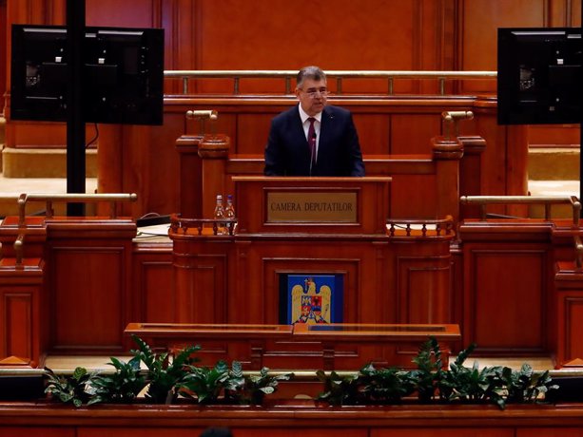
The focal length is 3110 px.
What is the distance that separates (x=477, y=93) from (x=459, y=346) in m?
6.96

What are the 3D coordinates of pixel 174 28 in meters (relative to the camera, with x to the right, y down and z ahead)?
(-0.82, -1.33, 21.77)

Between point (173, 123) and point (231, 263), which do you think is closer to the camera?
point (231, 263)

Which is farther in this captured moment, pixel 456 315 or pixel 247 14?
pixel 247 14

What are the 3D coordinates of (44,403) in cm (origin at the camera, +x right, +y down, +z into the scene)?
(-89, 66, 1112)

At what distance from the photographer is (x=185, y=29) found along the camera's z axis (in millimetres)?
21798

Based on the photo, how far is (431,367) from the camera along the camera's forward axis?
11327mm

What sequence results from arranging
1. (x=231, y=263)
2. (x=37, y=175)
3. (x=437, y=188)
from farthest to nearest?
(x=37, y=175)
(x=437, y=188)
(x=231, y=263)

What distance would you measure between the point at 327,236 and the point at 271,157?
3.20 feet

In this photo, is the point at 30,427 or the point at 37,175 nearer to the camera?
the point at 30,427

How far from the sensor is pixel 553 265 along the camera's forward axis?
14334mm

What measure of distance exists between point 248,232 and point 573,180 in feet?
21.9

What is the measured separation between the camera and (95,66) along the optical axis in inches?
606

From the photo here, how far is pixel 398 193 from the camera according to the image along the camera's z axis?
17.1m

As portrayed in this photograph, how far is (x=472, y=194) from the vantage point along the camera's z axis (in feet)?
56.9

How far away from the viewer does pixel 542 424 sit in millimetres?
11029

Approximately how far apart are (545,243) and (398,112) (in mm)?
3690

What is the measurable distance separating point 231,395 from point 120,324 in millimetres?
3539

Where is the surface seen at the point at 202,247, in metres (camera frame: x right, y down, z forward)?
(-0.41, 0.13, 14.08)

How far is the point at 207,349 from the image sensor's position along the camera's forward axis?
14.1m

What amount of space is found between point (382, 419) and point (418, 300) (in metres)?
3.06

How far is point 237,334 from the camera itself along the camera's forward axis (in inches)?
486

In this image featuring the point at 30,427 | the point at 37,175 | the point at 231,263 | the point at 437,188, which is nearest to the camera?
the point at 30,427
